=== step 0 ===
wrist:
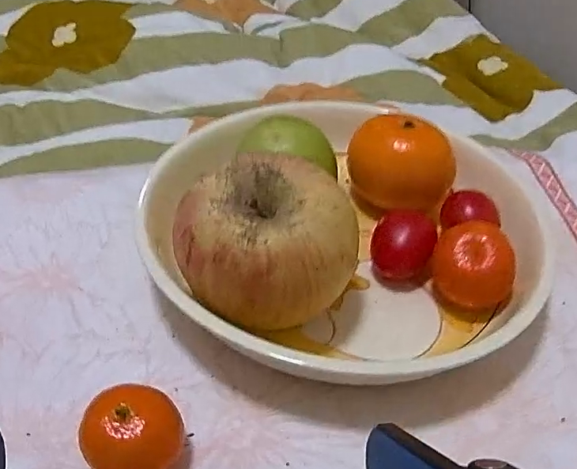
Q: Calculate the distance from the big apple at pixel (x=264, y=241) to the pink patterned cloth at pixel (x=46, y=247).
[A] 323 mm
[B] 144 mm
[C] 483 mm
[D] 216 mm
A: B
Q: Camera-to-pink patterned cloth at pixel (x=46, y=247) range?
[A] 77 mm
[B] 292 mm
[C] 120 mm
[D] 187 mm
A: B
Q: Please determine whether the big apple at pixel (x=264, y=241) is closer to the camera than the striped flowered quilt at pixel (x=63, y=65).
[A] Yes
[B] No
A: A
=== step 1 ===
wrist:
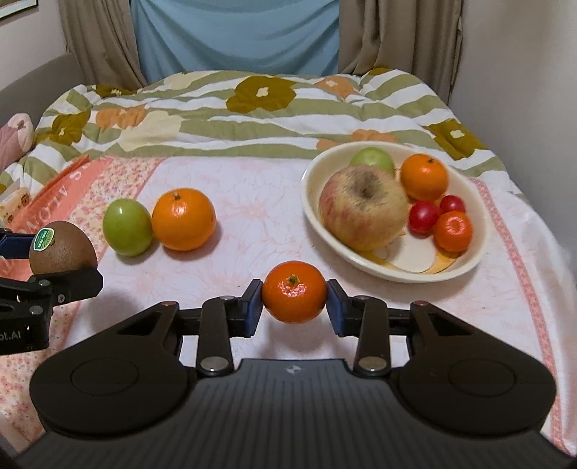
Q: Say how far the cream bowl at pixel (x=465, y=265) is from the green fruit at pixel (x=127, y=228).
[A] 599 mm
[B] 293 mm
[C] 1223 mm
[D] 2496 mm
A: B
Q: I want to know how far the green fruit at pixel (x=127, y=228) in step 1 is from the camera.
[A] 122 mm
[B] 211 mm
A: B
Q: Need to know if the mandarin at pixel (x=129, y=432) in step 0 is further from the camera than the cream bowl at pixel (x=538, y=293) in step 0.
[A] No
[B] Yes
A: A
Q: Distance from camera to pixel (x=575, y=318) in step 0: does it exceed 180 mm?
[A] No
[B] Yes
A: B
